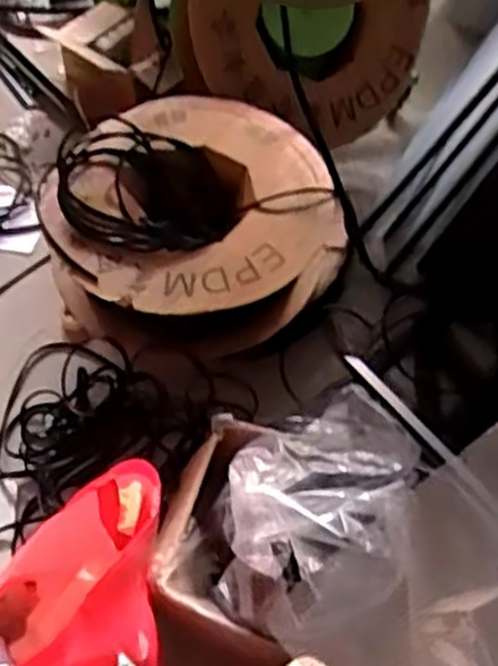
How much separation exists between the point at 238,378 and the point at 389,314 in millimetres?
341

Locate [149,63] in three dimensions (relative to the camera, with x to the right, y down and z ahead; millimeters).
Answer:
(-228, -618, 1845)

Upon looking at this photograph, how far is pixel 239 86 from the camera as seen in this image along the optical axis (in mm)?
1627

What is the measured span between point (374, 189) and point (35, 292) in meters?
0.75

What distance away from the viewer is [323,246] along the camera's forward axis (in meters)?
1.38

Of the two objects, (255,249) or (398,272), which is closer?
(255,249)

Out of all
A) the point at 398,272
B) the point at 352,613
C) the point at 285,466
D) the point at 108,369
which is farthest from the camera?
the point at 398,272

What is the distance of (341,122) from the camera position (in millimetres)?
1671

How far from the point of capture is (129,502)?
1061 mm

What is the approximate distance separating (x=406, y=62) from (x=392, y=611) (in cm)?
109.9

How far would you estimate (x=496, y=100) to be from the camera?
4.416ft

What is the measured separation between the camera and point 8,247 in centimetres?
168.3

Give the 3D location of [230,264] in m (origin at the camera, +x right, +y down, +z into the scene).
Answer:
(-0.031, -0.111, 1.310)

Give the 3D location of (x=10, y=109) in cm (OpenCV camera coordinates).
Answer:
(-58.5, -55.0, 194.5)

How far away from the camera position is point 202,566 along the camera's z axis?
4.033 feet

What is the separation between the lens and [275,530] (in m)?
1.07

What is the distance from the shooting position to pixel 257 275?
1303mm

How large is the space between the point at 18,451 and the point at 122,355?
0.814ft

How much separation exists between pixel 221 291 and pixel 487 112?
54.0 cm

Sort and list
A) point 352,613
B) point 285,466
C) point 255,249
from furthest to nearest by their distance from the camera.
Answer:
1. point 255,249
2. point 285,466
3. point 352,613

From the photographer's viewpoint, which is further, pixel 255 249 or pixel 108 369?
pixel 108 369

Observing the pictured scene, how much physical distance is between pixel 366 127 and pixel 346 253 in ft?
1.10

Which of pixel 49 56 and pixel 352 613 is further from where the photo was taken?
pixel 49 56
